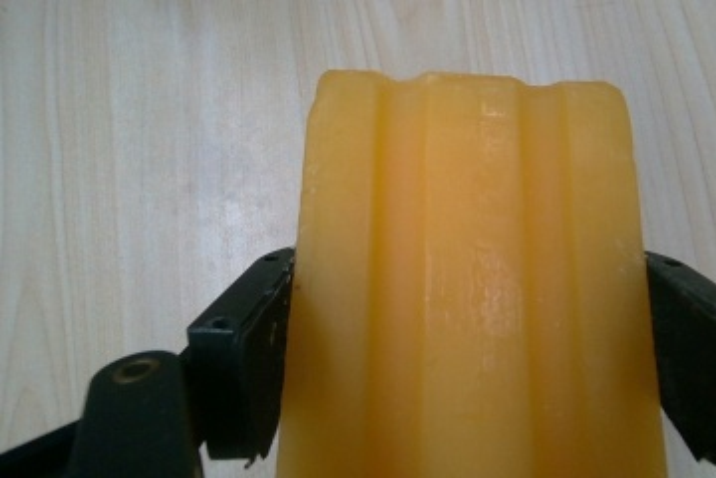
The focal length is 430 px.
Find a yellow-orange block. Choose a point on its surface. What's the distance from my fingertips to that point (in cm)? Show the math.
Where the fingertips would meet: at (455, 263), depth ≈ 11.2 cm
Yellow-orange block: at (472, 363), depth ≈ 7.5 cm
Ahead = object depth − fingertip depth = 7.5 − 11.2 = -3.7 cm
Right of the fingertips ≈ 0.0 cm
Down from the fingertips ≈ 1.5 cm
Total distance = √(ahead² + right² + down²) = √((-3.7)² + 0.0² + 1.5²) = 4.0 cm
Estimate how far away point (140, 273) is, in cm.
17.7
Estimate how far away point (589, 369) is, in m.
0.076
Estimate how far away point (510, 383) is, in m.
0.075
